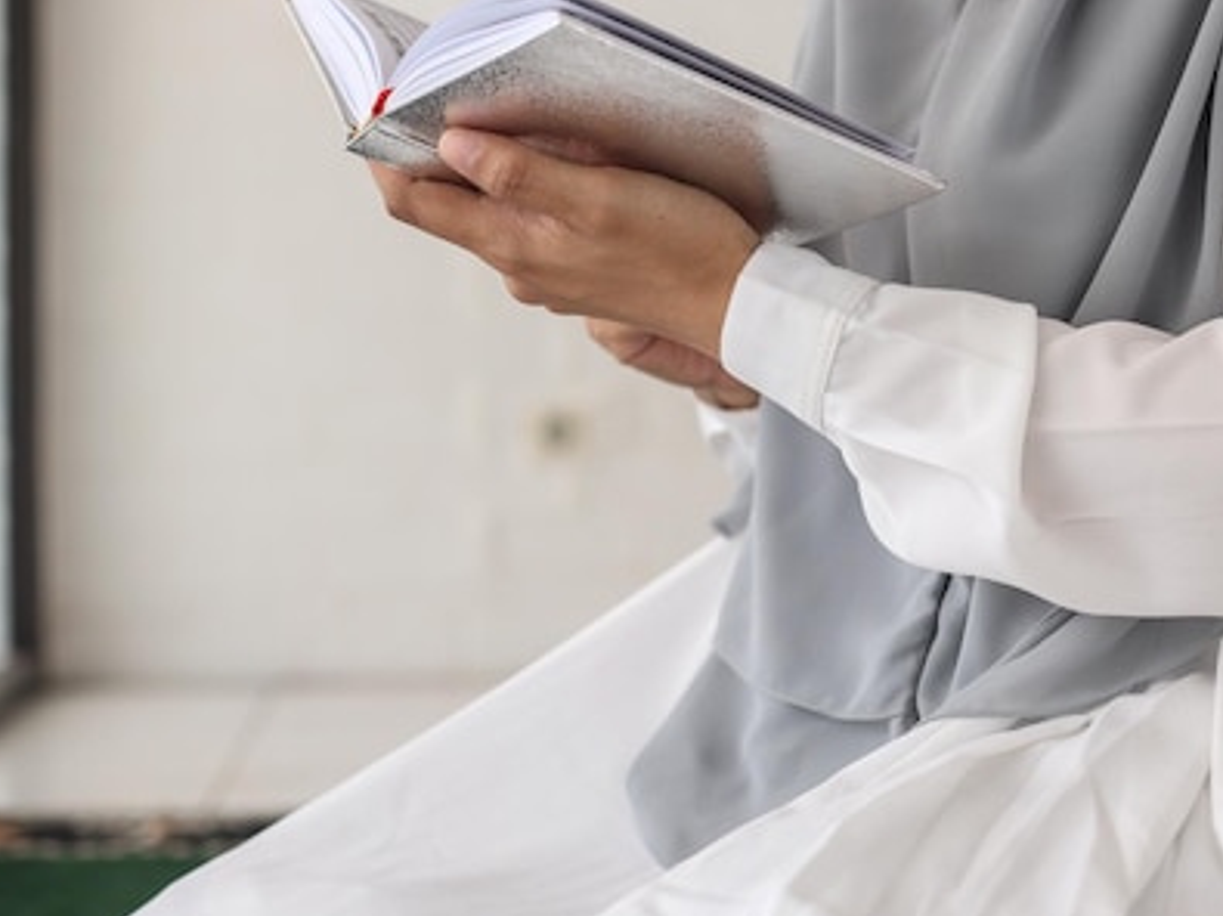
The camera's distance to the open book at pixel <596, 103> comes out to 1108 millimetres.
